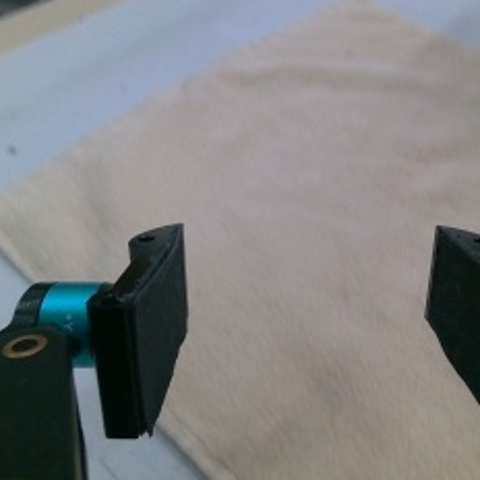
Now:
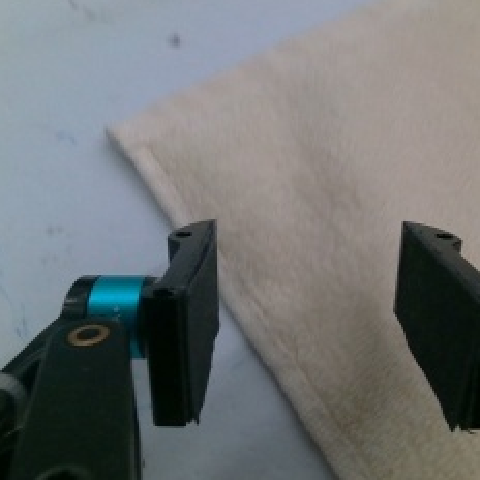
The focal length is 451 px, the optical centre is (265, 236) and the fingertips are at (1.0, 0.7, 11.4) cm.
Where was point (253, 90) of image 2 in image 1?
[60, 173]
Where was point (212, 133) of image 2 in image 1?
[33, 205]
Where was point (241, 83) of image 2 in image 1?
[52, 170]
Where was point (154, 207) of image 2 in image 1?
[6, 263]
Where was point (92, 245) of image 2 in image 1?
out of view
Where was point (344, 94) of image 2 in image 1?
[117, 165]
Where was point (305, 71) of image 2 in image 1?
[93, 155]
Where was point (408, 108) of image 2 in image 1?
[158, 167]
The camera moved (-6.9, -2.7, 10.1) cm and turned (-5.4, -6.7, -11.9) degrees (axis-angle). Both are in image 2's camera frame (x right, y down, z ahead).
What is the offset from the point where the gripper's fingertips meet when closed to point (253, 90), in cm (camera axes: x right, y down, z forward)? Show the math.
Same point in image 1: (60, 173)
Lens distortion: small
Without the rotation = (60, 173) rotated by (5.4, 6.7, 11.9) degrees = (138, 98)
Parallax in x = 138 - 253 = -115 px
Pixels from centre = 138 - 265 = -127 px
Depth = (focal length · move right - pixels from centre · move ahead) / parallax = (451 · (-6.9) - (-127) · 10.1) / (-115) = (-3111.9 - (-1282.7)) / (-115) = -1829.2 / (-115) = 15.9 cm
Right of the camera = (x - centre x) · depth / focal length = (253 - 265) · 15.9 / 451 = -0.4 cm
Down from the camera = (y - centre y) · depth / focal length = (90 - 236) · 15.9 / 451 = -5.1 cm
From the fingertips = (right, down, depth) - fingertips = (-0.4, -5.1, 15.9) - (1.0, 0.7, 11.4) = (-1.4, -5.8, 4.5) cm
Would closing now pinch that exact spot? no
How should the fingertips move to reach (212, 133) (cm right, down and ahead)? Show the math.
Same point in image 1: (33, 205)
Lens distortion: small
Without the rotation = (33, 205) rotated by (5.4, 6.7, 11.9) degrees = (108, 124)
Parallax in x = 108 - 212 = -104 px
Pixels from centre = 108 - 265 = -157 px
Depth = (focal length · move right - pixels from centre · move ahead) / parallax = (451 · (-6.9) - (-157) · 10.1) / (-104) = (-3111.9 - (-1585.7)) / (-104) = -1526.2 / (-104) = 14.7 cm
Right of the camera = (x - centre x) · depth / focal length = (212 - 265) · 14.7 / 451 = -1.7 cm
Down from the camera = (y - centre y) · depth / focal length = (133 - 236) · 14.7 / 451 = -3.4 cm
From the fingertips = (right, down, depth) - fingertips = (-1.7, -3.4, 14.7) - (1.0, 0.7, 11.4) = (-2.7, -4.1, 3.3) cm
Would closing now pinch that exact spot? no
